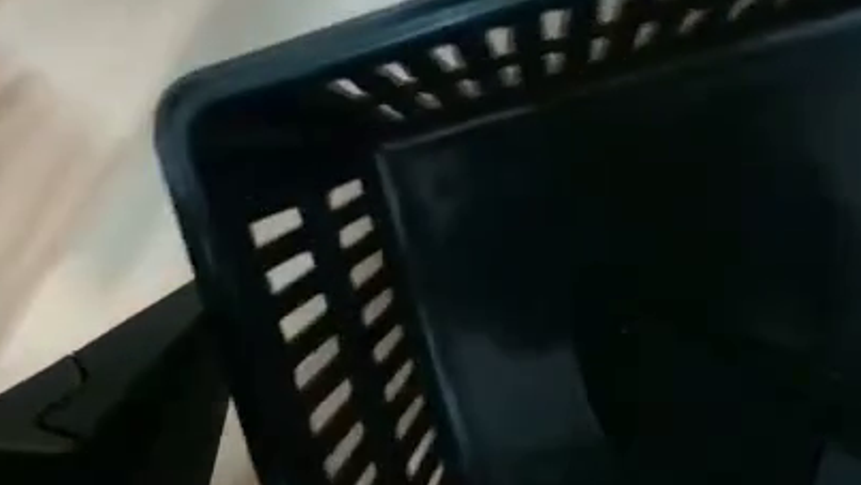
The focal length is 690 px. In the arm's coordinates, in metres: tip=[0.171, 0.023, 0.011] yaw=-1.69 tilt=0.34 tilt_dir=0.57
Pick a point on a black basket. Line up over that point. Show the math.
Black basket: pixel (552, 285)
Going straight down, the gripper lands at: (418, 267)
Offset right in the picture ≈ 0.025 m
Offset up in the picture ≈ -0.002 m
Picture right, in the arm's axes = (cos(yaw), sin(yaw)) = (cos(-1.69), sin(-1.69)) = (-0.119, -0.993)
Picture up, in the arm's axes = (-sin(yaw), cos(yaw)) = (0.993, -0.119)
Move = offset right · picture right + offset up · picture up = 0.025 · (-0.119, -0.993) + (-0.002) · (0.993, -0.119) = (-0.005, -0.025) m
Target = tip + move = (0.171, 0.023) + (-0.005, -0.025) = (0.166, -0.002) m
Distance to move = √((-0.005)² + (-0.025)²) = 0.025 m
Lined up before the move (within 0.02 m)? 0.025 ≥ 0.02, so no
